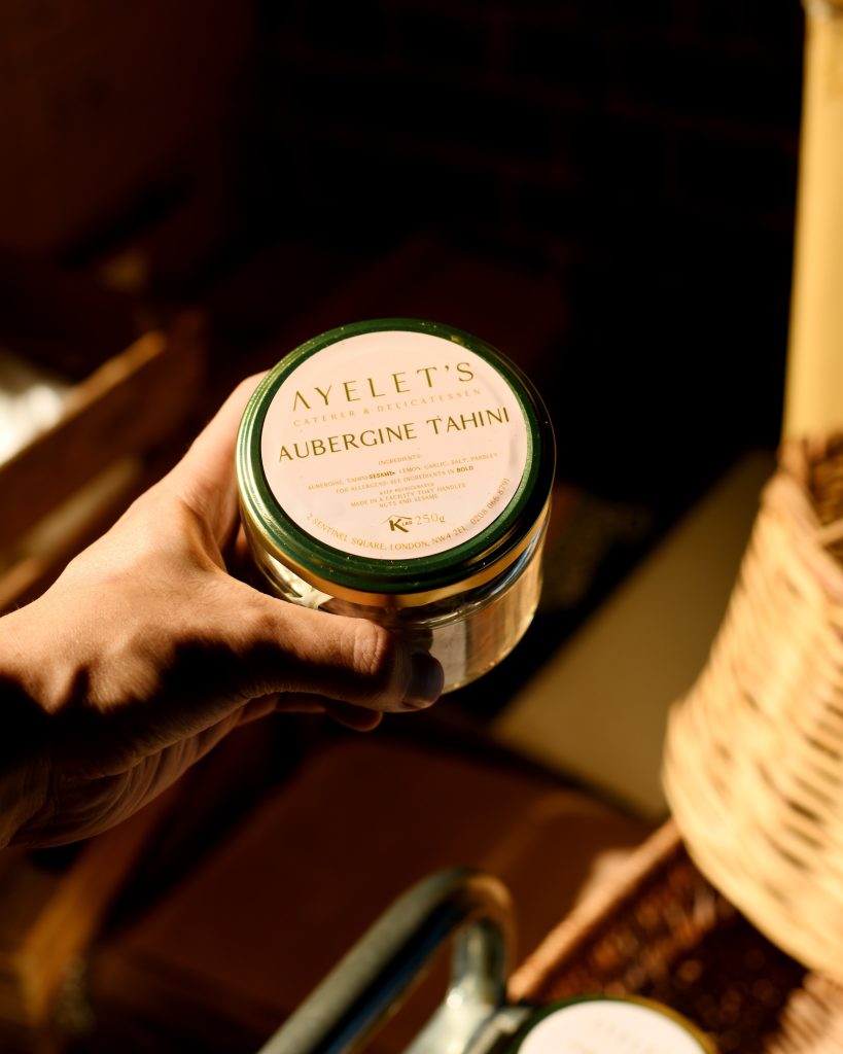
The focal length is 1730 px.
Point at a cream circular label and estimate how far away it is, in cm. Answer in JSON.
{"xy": [394, 444], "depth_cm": 44.6}
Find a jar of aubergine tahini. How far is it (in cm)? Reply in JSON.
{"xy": [401, 486], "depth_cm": 44.1}
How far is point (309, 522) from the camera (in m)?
0.440
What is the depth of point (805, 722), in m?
0.486
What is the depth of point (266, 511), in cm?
44.4
